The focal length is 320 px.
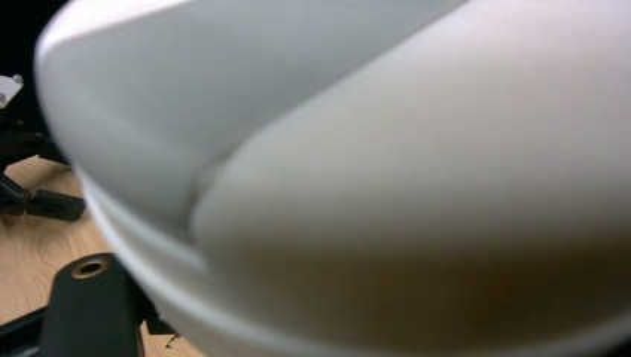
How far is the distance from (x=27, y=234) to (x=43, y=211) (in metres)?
0.04

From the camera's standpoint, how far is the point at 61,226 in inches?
11.80

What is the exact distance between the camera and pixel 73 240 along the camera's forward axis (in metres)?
0.29

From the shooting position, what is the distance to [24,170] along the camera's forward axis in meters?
0.37

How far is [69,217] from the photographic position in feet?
0.97

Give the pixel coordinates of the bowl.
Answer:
[387, 179]

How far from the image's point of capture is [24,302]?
9.52 inches

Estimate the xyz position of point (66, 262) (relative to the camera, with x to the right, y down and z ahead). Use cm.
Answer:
(-20.8, 7.1, 26.8)

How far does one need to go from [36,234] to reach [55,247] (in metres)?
0.03

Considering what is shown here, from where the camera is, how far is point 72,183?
1.149 feet

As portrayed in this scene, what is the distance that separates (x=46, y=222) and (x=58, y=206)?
0.04 metres

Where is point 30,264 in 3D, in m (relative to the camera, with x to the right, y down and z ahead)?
(-0.238, 0.072, 0.269)

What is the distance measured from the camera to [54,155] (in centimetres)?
35.0

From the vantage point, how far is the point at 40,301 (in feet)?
0.79
